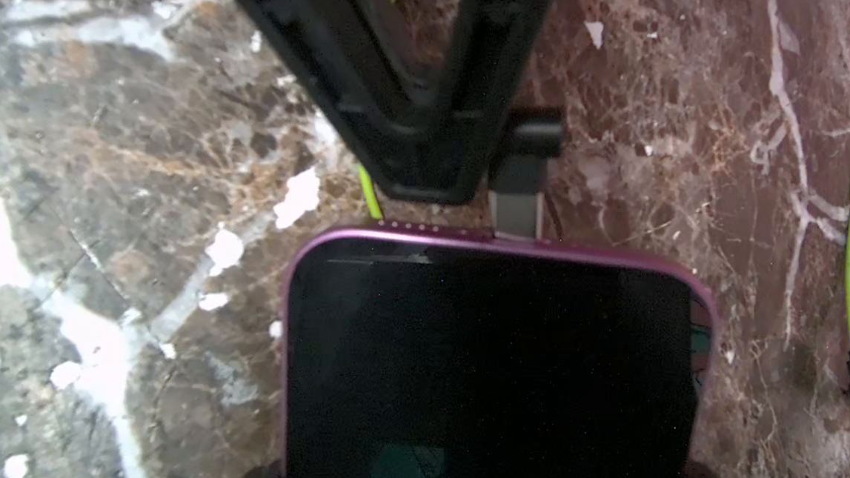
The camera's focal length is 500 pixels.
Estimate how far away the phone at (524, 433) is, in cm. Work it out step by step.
Actual span ≈ 6.7 cm
Edge pixels: (283, 430), (690, 436)
Span in pixels = √((690 − 283)² + (436 − 430)²) = 407 px
Distance from the camera = focal length × actual span ÷ span in pixels = 500 × 6.7 ÷ 407 = 8.2 cm
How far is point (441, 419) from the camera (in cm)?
8.2
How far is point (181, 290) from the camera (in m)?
0.114
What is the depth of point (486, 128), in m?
0.066
